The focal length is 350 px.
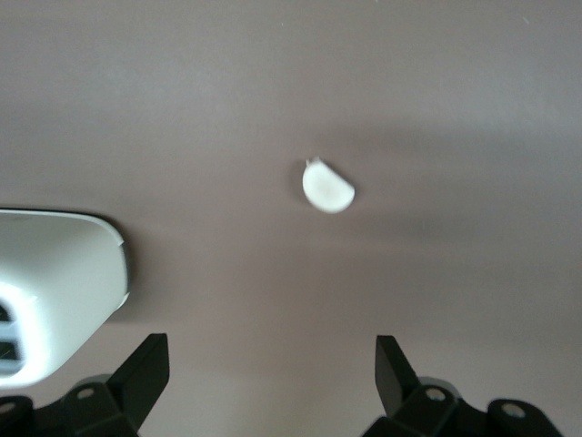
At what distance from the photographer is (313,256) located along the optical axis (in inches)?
17.71

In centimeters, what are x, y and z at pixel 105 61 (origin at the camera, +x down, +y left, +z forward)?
(-17.6, 20.7, 38.3)

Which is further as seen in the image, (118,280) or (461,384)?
(461,384)

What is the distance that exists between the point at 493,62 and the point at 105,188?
1.540 feet

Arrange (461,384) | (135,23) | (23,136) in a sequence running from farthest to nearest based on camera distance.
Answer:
1. (461,384)
2. (23,136)
3. (135,23)

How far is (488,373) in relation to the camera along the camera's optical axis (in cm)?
50.3

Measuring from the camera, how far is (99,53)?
380 millimetres

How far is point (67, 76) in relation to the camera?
15.23 inches

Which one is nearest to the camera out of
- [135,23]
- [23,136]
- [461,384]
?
[135,23]

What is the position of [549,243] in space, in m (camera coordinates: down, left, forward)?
(0.027, -0.327, 0.446)

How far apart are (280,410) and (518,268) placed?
388mm

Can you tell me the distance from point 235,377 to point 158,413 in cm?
13.7

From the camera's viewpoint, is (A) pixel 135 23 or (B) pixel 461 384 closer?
(A) pixel 135 23

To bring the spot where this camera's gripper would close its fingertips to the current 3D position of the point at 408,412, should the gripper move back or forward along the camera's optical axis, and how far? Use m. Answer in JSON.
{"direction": "back", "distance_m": 0.067}

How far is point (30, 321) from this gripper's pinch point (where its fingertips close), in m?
0.26

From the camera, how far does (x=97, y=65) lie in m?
0.38

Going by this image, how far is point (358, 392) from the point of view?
0.51 m

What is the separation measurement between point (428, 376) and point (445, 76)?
400 mm

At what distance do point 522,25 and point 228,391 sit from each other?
58.5 centimetres

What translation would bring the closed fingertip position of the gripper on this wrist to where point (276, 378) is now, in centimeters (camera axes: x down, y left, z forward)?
(16.2, 1.4, 34.1)

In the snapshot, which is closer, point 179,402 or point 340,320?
point 340,320

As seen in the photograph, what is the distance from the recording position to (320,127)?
404 mm

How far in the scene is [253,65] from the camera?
15.12 inches

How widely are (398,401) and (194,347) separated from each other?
1.403 feet

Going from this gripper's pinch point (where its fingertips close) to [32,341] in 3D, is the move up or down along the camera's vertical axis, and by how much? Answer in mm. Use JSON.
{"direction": "down", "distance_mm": 45}

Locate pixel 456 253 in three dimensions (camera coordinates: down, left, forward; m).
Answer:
(0.040, -0.208, 0.450)

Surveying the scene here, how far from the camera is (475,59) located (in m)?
0.38
